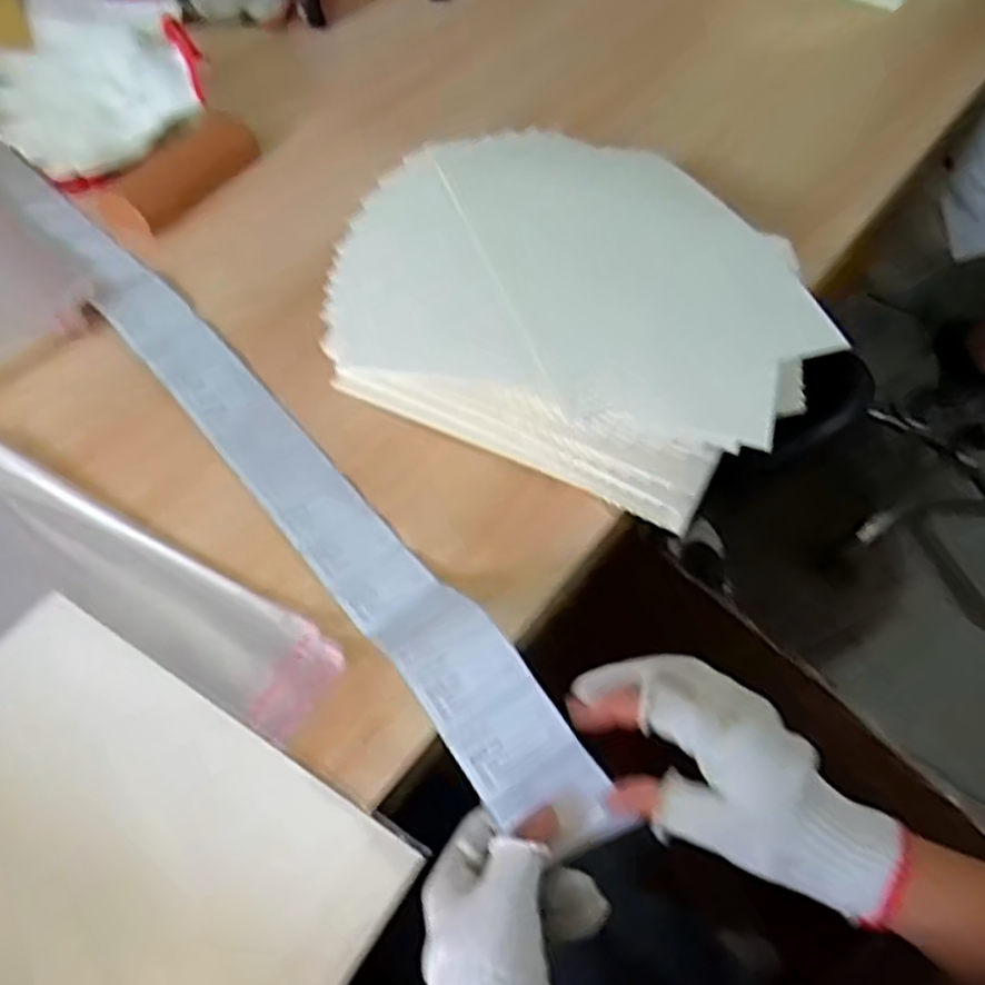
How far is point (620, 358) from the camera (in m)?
0.572
